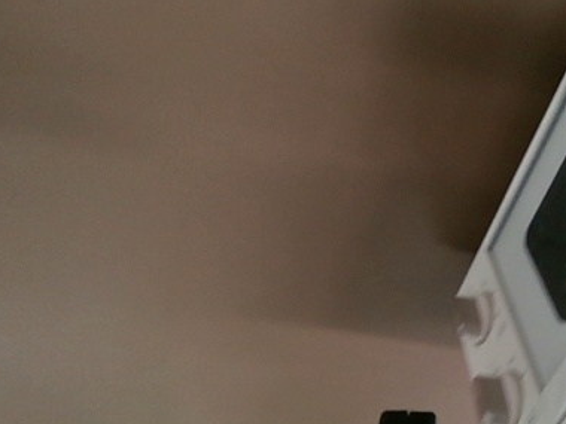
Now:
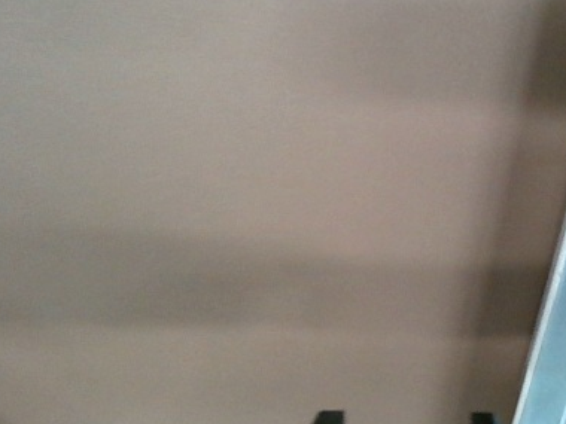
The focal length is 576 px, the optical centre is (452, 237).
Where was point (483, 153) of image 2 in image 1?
out of view
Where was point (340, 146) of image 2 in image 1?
out of view
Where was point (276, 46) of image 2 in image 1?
out of view
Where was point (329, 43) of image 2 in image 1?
out of view
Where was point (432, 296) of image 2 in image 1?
out of view
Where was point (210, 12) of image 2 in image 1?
out of view
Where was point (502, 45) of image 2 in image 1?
out of view
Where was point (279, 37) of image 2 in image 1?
out of view
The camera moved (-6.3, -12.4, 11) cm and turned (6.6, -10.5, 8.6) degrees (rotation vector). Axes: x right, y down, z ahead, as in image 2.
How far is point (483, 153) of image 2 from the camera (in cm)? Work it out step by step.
Same point in image 1: out of view, so can't triangulate
Estimated depth ~ 21.7 cm
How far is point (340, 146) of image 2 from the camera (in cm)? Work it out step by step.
Same point in image 1: out of view, so can't triangulate
Estimated depth ~ 20.8 cm
